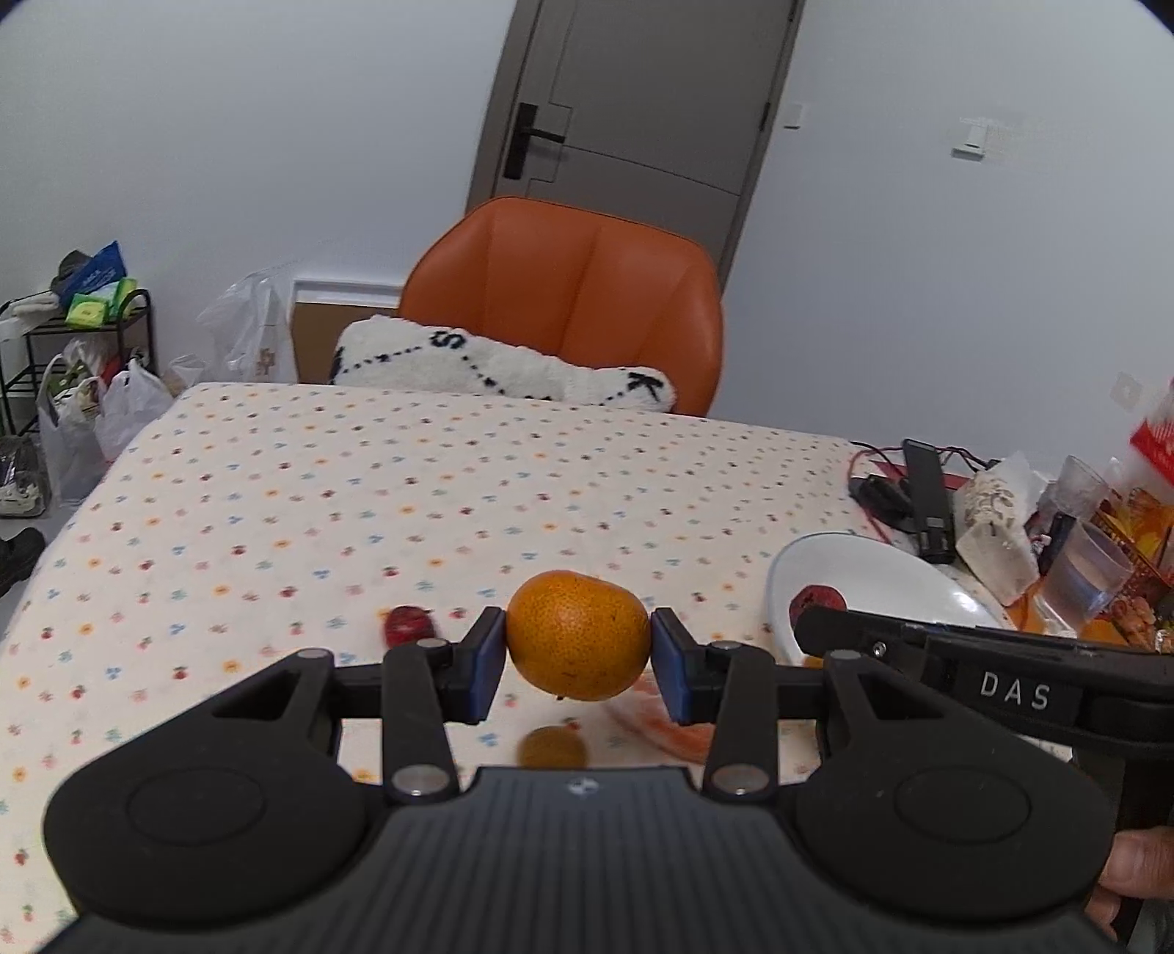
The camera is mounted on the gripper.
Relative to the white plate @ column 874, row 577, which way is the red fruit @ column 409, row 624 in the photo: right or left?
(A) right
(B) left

(B) left

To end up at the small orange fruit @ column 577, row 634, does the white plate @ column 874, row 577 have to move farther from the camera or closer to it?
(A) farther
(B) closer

(B) closer

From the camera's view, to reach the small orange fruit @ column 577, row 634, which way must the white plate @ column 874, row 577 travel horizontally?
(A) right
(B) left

(B) left

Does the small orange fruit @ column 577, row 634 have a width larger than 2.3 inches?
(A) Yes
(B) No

(B) No

